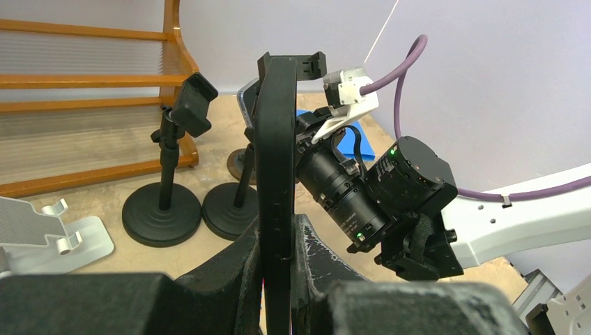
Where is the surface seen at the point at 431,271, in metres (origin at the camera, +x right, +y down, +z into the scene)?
(0.131, 0.101, 0.297)

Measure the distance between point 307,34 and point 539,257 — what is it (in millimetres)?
765

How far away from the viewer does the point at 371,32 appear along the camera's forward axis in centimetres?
88.8

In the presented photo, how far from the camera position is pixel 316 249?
10.6 centimetres

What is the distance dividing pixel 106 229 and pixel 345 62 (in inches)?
30.52

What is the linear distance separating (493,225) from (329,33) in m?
0.679

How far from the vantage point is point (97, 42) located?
45.3 centimetres

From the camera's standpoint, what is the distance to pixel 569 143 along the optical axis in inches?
23.73

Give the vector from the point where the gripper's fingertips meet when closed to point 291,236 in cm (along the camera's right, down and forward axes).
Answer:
(0.5, -0.2, -4.1)

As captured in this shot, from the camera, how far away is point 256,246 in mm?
105

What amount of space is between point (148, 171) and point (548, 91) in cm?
79.4

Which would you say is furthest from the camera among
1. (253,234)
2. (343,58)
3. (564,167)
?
(343,58)

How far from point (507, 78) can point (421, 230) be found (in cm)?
58.5

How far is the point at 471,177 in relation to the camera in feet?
2.522

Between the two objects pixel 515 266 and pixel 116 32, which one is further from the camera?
pixel 515 266

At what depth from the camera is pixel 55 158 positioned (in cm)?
45.6

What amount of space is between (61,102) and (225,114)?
0.295 m

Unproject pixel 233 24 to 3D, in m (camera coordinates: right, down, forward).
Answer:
(-0.140, -0.310, 0.632)

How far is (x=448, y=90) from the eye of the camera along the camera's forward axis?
0.779 m

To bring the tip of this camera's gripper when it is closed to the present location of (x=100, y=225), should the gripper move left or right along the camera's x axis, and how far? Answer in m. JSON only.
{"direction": "left", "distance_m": 0.266}

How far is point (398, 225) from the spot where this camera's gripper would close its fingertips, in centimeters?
18.2

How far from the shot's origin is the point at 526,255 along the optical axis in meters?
0.701

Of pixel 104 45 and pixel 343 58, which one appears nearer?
pixel 104 45

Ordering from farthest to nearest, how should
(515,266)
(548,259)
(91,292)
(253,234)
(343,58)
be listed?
1. (343,58)
2. (515,266)
3. (548,259)
4. (253,234)
5. (91,292)

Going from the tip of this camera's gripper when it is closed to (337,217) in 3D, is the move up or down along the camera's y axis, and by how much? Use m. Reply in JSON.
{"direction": "down", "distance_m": 0.024}

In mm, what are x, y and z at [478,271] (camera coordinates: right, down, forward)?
(379, 213, 629)

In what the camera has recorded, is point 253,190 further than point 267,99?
Yes
